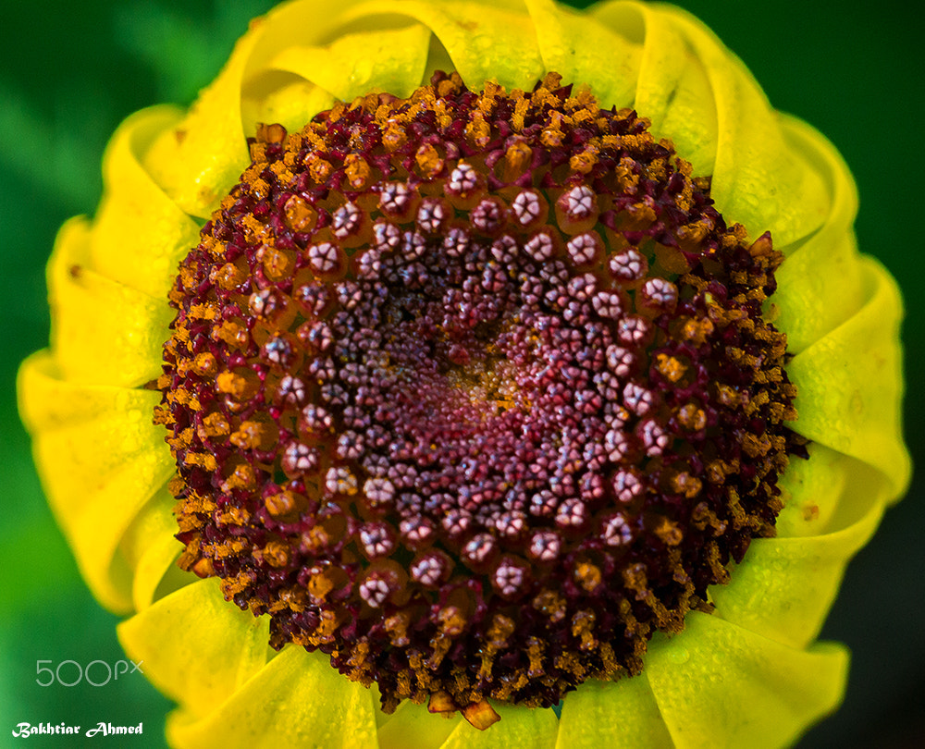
The true width of the flower center disc is 1.9cm.
The yellow petal located at (93,466) sits 5.3cm from the camera.
The depth of the flower center disc is 4.8cm.
